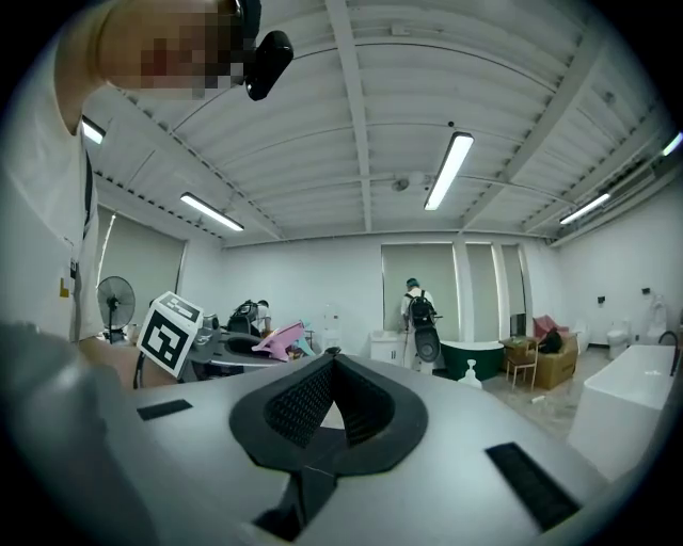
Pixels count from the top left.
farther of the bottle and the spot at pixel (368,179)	The spot at pixel (368,179)
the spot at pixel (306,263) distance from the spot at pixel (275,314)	4 feet
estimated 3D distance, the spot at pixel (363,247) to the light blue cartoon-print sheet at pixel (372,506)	No light blue cartoon-print sheet in view
